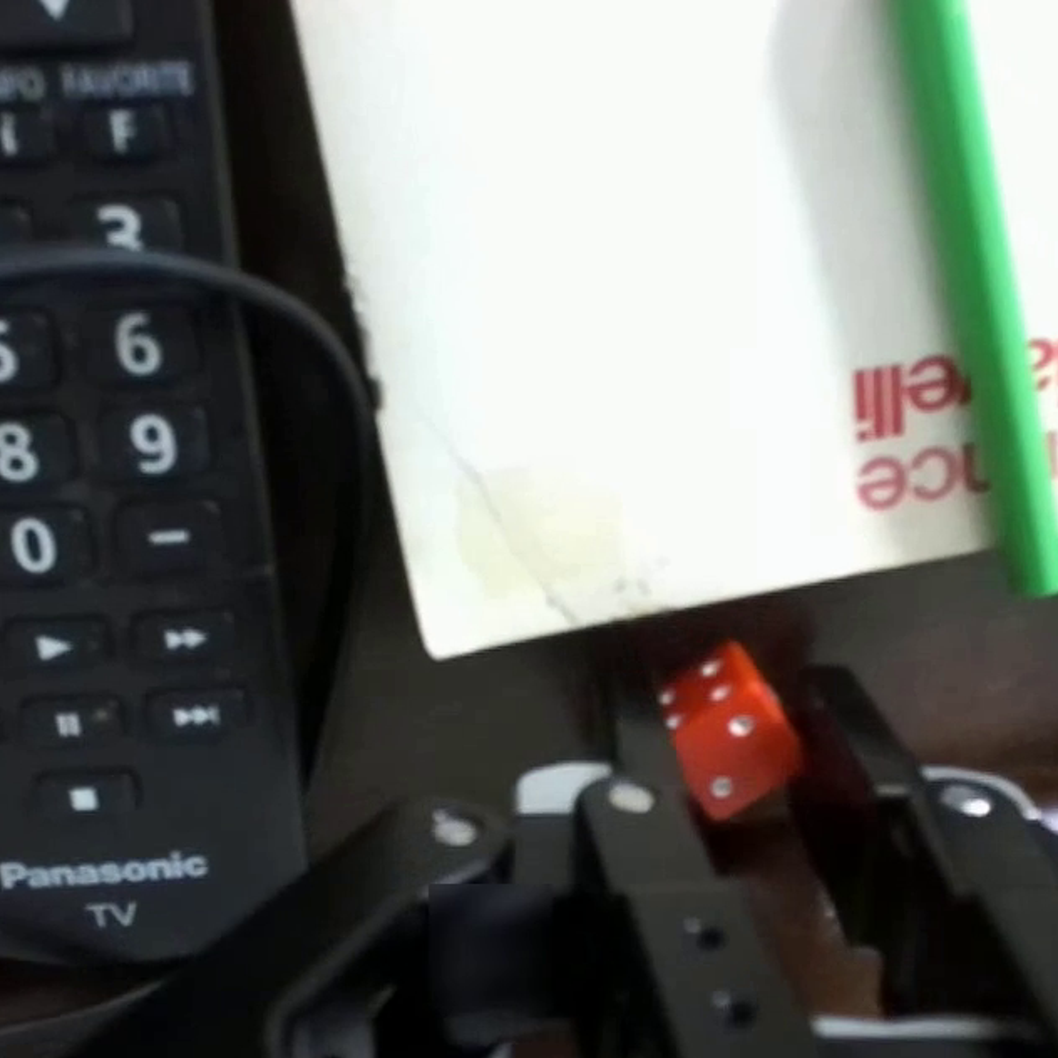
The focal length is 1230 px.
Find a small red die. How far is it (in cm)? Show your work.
Pixel: (737, 742)
Edges: (689, 670), (764, 795)
Apparent span = √((764 − 689)² + (795 − 670)²) = 146 px
True span ≈ 1.9 cm
Depth = focal length × true span ÷ apparent span = 1230 × 1.9 ÷ 146 = 16.0 cm
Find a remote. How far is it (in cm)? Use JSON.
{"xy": [24, 429], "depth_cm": 13.1}
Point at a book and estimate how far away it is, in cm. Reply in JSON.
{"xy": [626, 173], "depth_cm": 14.5}
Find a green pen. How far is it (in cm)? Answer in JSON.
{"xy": [968, 245], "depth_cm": 14.5}
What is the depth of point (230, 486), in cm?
13.6
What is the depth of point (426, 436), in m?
0.154
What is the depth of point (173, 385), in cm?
13.1
